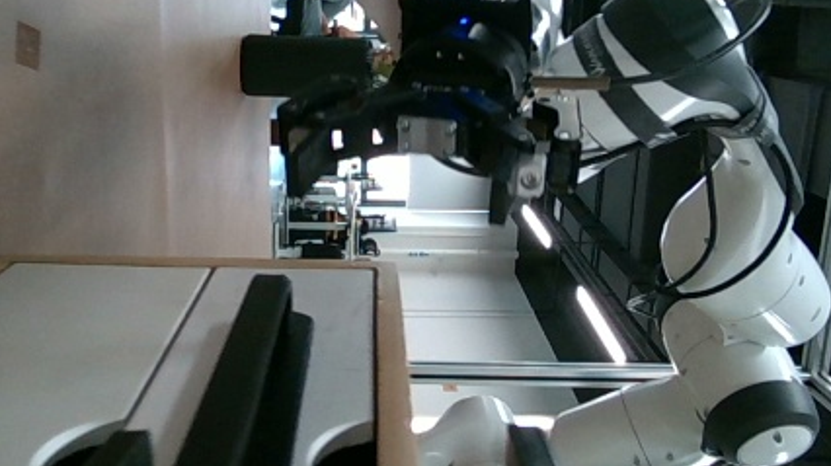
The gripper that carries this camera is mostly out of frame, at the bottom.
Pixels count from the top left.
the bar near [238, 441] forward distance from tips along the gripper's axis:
0.02 m
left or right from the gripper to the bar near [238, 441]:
left
